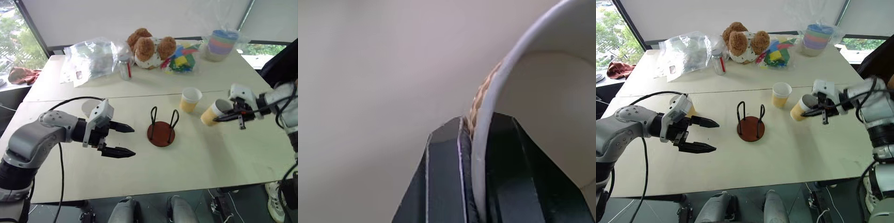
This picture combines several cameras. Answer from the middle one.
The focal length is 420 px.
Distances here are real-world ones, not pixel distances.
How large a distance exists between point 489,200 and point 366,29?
0.447 feet

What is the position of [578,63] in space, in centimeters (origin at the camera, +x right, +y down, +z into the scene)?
(4.0, -1.5, 12.9)

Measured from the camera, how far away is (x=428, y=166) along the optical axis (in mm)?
73

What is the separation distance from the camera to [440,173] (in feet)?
0.233

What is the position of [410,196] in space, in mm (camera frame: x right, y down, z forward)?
(-6, 14, 69)

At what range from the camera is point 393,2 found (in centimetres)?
18.9

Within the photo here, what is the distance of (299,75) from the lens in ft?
0.589

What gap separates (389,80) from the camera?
0.593 feet

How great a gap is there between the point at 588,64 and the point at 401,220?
0.084m

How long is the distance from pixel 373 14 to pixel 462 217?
14.2 centimetres

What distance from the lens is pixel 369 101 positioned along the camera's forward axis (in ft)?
0.584

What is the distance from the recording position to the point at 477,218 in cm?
6.6

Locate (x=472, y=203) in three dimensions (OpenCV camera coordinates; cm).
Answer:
(0.4, 1.4, 6.7)

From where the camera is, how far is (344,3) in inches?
7.38

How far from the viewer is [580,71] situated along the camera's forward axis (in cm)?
12.9
